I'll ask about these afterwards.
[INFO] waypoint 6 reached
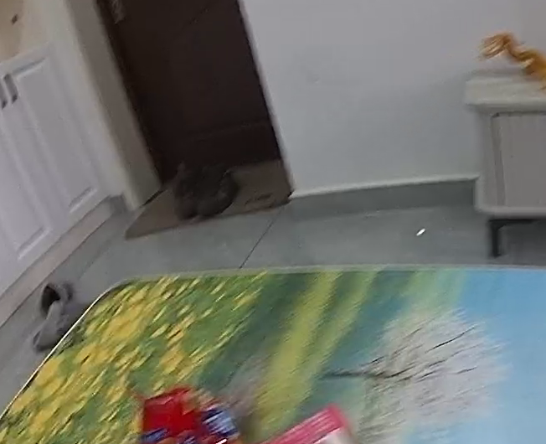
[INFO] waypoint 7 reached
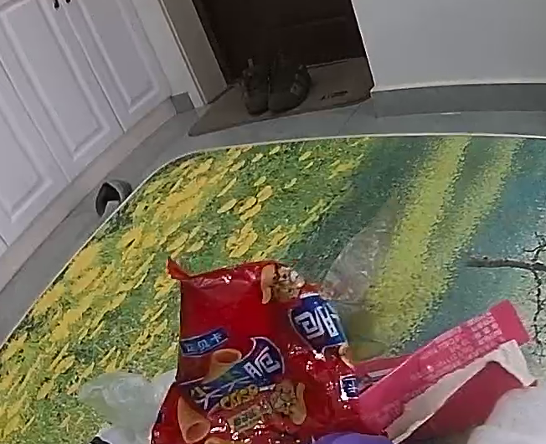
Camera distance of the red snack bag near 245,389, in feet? Approx. 0.5 ft
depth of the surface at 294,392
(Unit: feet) Approx. 0.5 ft
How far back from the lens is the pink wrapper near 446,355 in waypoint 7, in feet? Approx. 0.5 ft
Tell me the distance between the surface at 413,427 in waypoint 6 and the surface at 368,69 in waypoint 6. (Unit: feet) Approx. 4.1 ft
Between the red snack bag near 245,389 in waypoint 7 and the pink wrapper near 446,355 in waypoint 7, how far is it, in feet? Approx. 0.2 ft
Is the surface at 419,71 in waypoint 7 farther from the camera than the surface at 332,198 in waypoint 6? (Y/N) N
